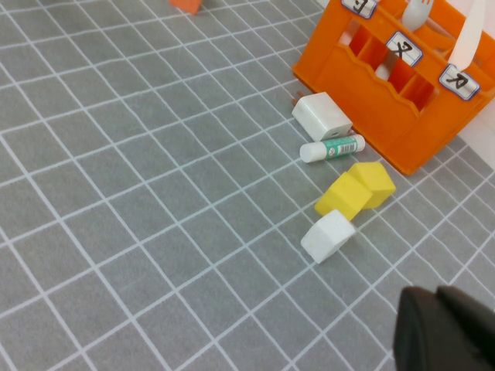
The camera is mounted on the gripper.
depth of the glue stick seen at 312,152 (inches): 19.4
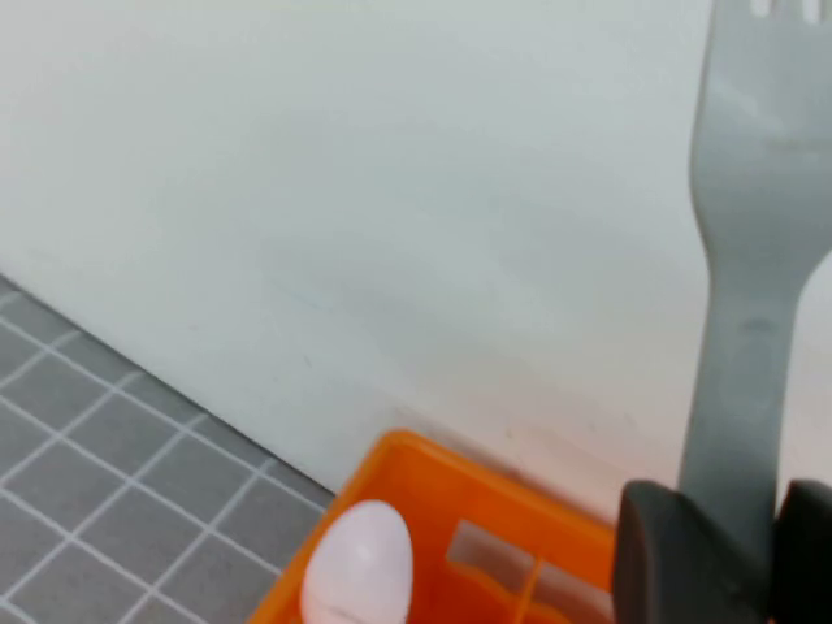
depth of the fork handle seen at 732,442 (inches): 4.4
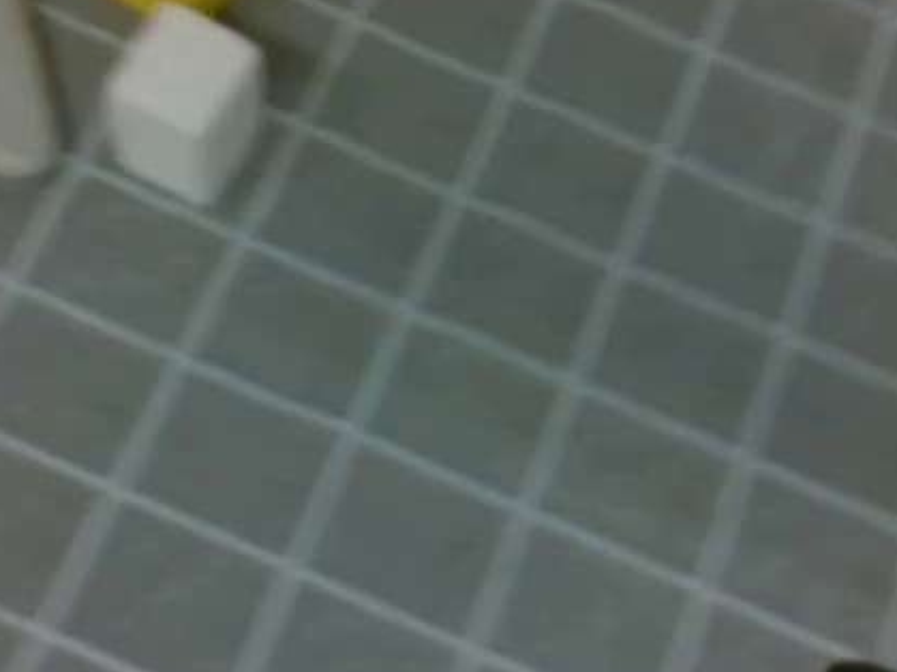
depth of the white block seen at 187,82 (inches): 12.7
